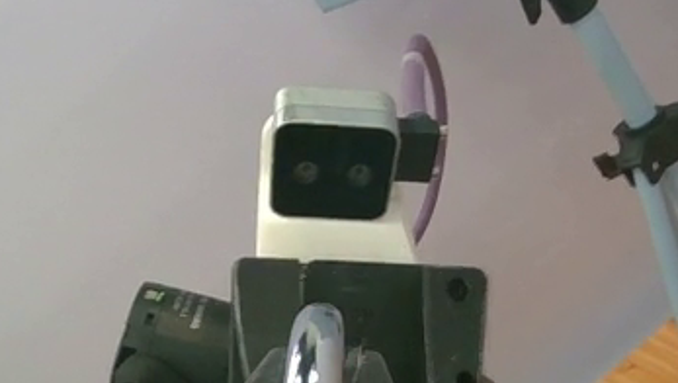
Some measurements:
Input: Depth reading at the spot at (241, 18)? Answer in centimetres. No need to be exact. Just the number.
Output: 74
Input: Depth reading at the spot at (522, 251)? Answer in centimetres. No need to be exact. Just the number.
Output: 85
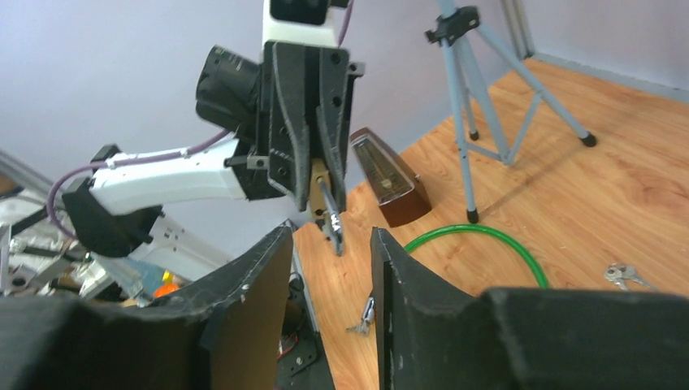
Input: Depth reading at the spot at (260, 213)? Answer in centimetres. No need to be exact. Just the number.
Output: 90
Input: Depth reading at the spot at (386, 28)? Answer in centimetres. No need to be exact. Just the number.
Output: 74
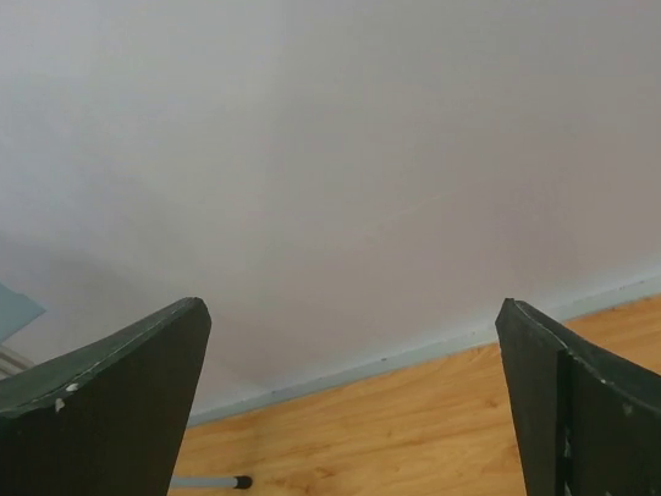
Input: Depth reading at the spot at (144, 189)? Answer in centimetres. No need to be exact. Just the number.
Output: 64
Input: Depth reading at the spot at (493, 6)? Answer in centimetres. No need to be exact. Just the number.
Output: 44
